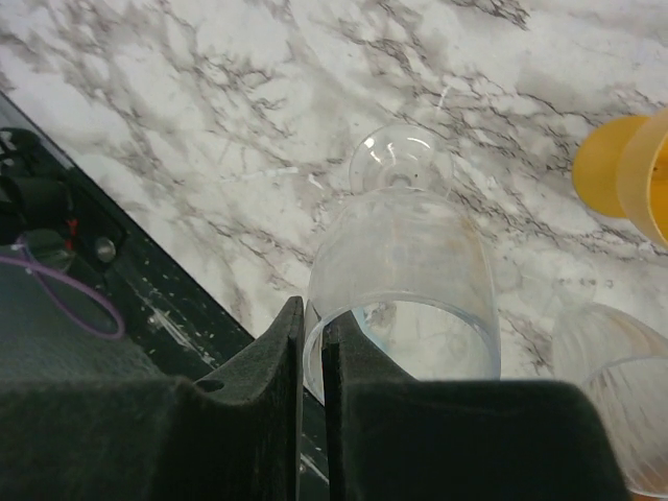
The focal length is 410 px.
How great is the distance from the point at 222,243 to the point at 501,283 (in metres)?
0.275

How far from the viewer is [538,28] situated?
0.303 meters

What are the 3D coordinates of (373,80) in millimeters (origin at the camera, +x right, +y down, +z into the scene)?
(32, -146, 350)

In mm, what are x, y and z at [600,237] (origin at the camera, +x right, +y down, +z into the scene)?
(205, -12, 316)

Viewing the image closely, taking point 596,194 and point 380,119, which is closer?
point 596,194

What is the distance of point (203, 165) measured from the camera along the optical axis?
422 millimetres

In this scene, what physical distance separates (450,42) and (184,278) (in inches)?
13.91

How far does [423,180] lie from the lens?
349 mm

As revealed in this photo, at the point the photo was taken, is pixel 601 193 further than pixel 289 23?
No

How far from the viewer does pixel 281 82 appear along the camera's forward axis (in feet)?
1.237

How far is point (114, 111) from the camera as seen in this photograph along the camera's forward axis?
44.6 centimetres

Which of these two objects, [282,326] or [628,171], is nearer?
[282,326]

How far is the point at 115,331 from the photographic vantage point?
19.90 inches

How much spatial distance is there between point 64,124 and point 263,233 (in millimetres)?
284

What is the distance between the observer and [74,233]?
49.6 centimetres

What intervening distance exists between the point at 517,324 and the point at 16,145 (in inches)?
22.65

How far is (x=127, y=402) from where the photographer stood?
0.110 ft

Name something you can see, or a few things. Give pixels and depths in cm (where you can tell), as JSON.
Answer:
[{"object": "orange cup", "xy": [626, 168], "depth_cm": 19.4}, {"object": "clear wine glass", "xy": [402, 283]}]
